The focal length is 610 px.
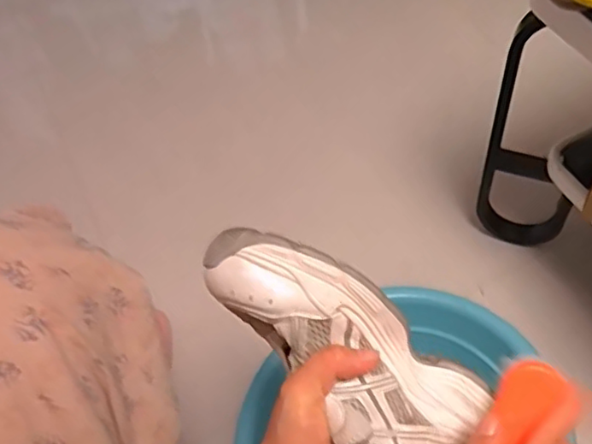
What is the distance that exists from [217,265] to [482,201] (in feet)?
1.923

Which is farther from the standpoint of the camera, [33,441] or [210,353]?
[210,353]

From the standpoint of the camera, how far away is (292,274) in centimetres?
37.3

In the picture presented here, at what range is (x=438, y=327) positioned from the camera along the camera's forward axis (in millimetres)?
735

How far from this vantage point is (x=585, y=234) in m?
0.843

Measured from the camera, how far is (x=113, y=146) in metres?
2.025

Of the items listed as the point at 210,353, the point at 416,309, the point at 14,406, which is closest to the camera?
the point at 14,406

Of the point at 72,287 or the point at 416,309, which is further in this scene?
the point at 416,309

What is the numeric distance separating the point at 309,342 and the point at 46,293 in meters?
0.153

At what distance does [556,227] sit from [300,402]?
62.4 centimetres

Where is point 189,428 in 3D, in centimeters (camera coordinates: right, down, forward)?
(-13.0, 25.8, 80.2)

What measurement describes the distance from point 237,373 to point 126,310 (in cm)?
40.1

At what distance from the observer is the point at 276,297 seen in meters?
0.375

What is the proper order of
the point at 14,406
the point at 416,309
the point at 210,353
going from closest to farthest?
the point at 14,406 < the point at 416,309 < the point at 210,353

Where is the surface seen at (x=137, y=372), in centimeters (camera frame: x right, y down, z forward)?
(-10.6, 10.2, 44.0)

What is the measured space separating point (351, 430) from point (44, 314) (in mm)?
187

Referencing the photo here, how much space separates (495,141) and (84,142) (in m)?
1.601

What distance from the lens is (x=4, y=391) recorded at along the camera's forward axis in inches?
13.86

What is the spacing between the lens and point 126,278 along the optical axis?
1.417 feet

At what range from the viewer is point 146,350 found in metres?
0.445

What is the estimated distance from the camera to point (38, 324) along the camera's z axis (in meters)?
0.365

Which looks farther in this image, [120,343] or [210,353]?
[210,353]

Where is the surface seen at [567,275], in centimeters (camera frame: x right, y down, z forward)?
(39.9, 8.0, 85.4)
